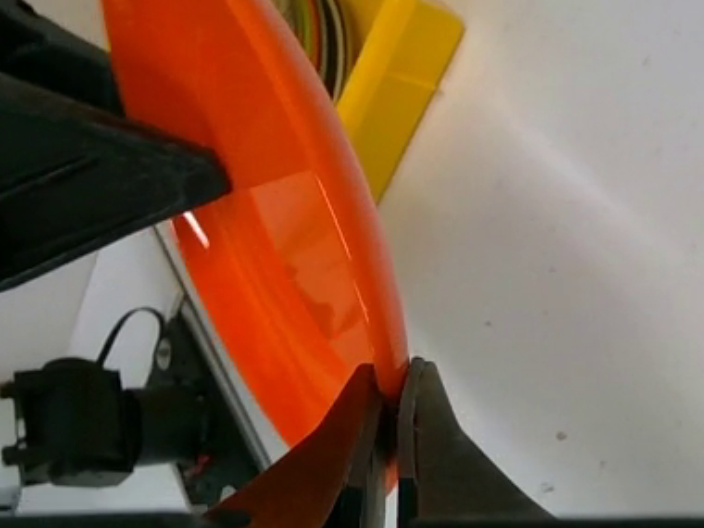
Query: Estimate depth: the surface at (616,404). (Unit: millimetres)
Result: 310
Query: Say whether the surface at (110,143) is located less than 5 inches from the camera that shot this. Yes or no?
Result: No.
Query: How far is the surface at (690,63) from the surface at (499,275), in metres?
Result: 0.134
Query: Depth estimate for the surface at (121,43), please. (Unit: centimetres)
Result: 22.4
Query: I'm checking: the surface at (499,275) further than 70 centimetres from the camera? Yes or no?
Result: No.
